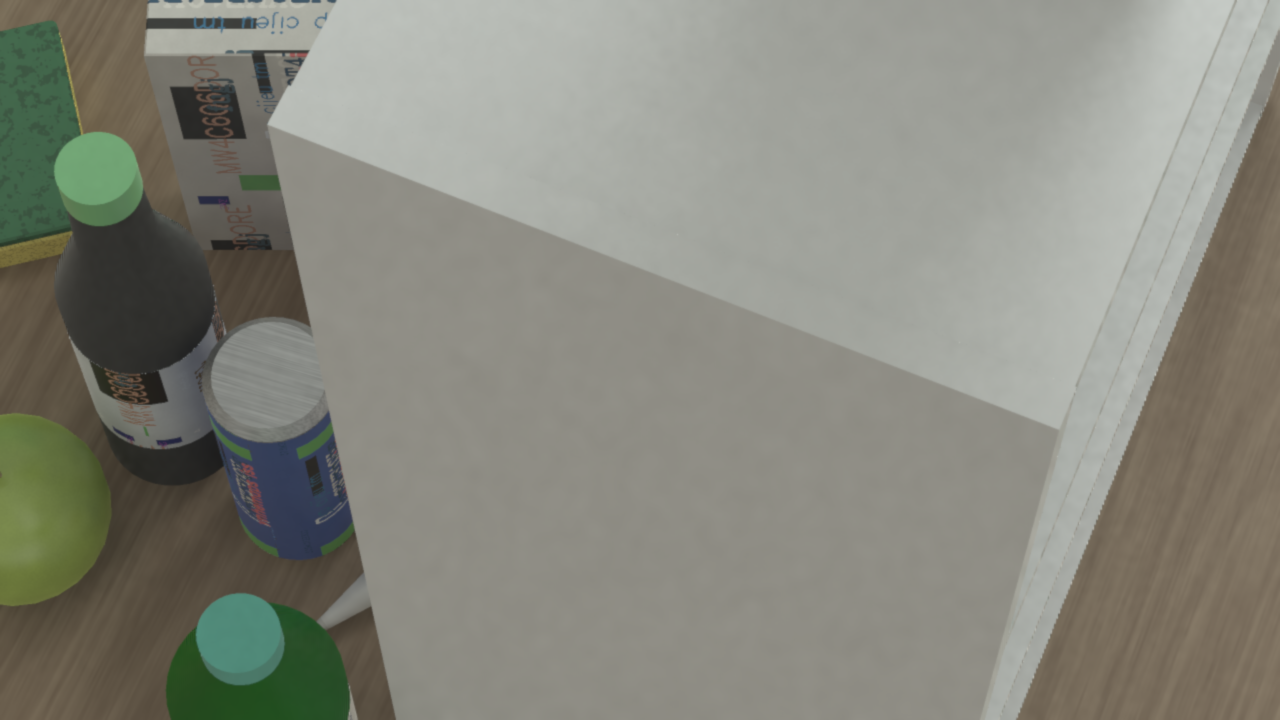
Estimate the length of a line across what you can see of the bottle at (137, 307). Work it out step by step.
Physical span ≈ 5.8 cm
Opposite edges: (68, 331), (212, 283)
Apparent span = √((212 − 68)² + (331 − 283)²) = 152 px
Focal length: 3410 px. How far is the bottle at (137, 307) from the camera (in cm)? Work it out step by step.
Depth = focal length × physical span / apparent span = 3410 × 5.8 / 152 = 130.1 cm
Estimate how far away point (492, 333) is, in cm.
91.3
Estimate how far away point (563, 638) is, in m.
1.114
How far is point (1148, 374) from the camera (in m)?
1.446
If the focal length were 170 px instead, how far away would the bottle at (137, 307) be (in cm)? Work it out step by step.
Depth = focal length × physical span / apparent span = 170 × 5.8 / 152 = 6.5 cm
